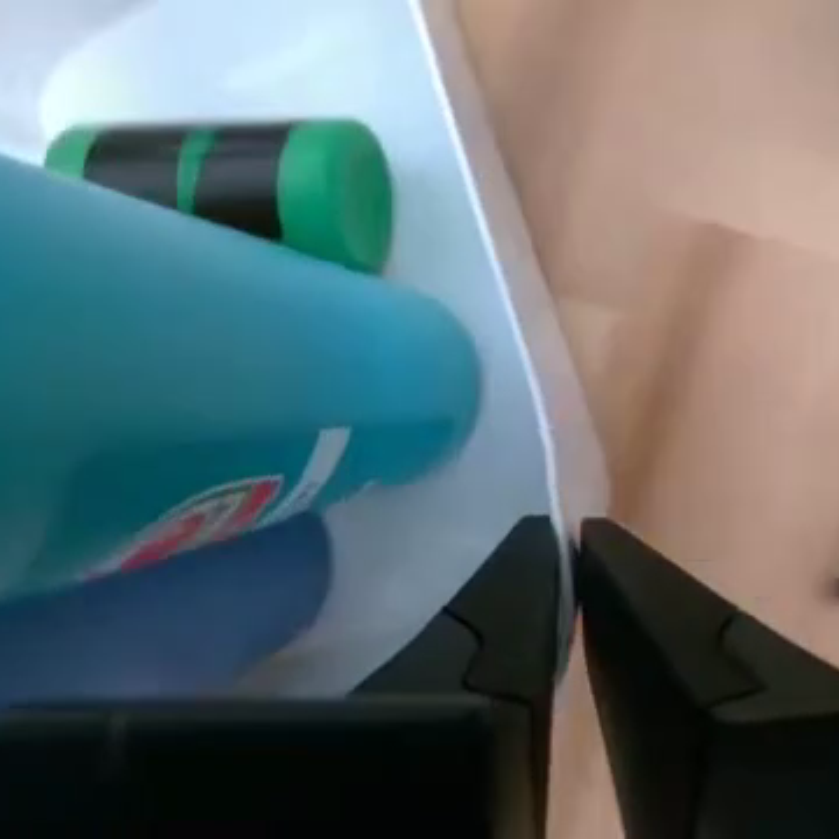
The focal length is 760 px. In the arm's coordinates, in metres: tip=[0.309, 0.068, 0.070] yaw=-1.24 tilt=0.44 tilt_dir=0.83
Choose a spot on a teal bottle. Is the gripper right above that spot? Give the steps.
Teal bottle: at (71, 383)
Going straight down, the gripper lands at: (614, 514)
Error right in the image ≈ -0.037 m
Error up in the image ≈ 0.021 m
Image right, in the arm's axes = (cos(yaw), sin(yaw)) = (cos(-1.24), sin(-1.24)) = (0.325, -0.946)
Image up, in the arm's axes = (-sin(yaw), cos(yaw)) = (0.946, 0.325)
Move = error right × image right + error up × image up = -0.037 × (0.325, -0.946) + 0.021 × (0.946, 0.325) = (0.008, 0.042) m
New position = tip + move = (0.309, 0.068) + (0.008, 0.042) = (0.317, 0.110) m
Length of the move = √(0.008² + 0.042²) = 0.043 m
Lined up (within 0.02 m)? 0.043 ≥ 0.02, so no
